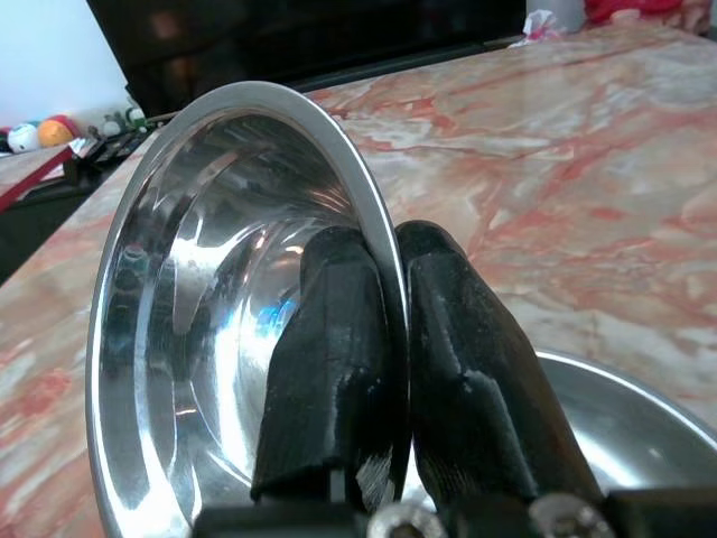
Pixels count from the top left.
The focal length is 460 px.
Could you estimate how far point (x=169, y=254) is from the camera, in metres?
0.169
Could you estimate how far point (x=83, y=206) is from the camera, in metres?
0.645
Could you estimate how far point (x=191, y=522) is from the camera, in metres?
0.145
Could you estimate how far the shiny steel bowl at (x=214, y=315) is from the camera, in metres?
0.171
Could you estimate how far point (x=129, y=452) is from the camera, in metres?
0.155
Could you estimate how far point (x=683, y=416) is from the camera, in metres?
0.184
